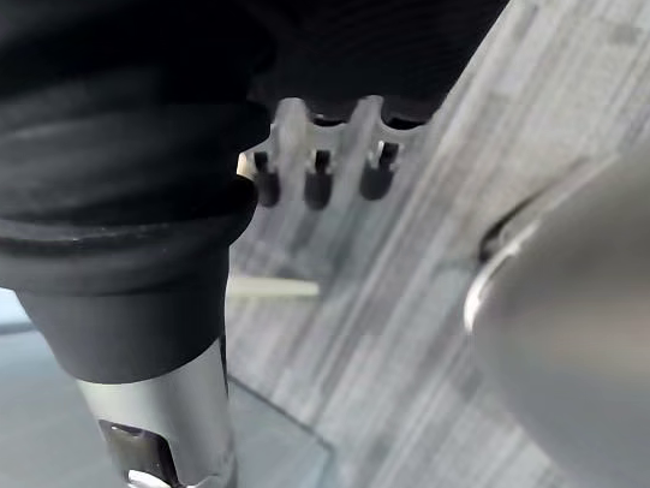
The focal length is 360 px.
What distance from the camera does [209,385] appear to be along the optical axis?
0.248 ft

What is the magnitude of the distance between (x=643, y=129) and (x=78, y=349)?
707 mm

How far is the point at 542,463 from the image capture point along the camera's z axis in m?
0.572

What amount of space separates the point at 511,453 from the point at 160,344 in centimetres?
70.0

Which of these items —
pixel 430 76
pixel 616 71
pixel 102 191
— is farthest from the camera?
pixel 616 71

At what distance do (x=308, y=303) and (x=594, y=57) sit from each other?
0.613m

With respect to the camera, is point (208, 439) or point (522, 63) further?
point (522, 63)

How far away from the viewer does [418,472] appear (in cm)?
63.7

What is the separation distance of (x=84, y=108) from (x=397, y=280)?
0.642 m

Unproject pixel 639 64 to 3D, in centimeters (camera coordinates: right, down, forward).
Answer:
(45.2, -25.8, 53.3)

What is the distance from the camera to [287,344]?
0.738m

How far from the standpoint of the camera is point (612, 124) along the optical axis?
544 millimetres

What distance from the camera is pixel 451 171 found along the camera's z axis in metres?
0.626

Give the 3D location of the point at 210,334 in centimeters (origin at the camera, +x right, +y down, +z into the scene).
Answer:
(-2.2, 1.8, 6.9)

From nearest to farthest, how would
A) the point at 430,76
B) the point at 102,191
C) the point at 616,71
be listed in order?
1. the point at 102,191
2. the point at 430,76
3. the point at 616,71

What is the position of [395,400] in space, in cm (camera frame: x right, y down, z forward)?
(12.8, 28.5, 65.4)

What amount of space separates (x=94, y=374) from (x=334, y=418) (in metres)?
0.712

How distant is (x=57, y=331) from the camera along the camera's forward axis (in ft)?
0.185

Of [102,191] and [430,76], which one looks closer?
[102,191]

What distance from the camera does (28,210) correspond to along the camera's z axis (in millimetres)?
46

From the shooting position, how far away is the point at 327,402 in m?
0.703

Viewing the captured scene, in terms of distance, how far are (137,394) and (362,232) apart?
2.062 ft

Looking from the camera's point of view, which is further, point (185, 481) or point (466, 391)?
point (466, 391)
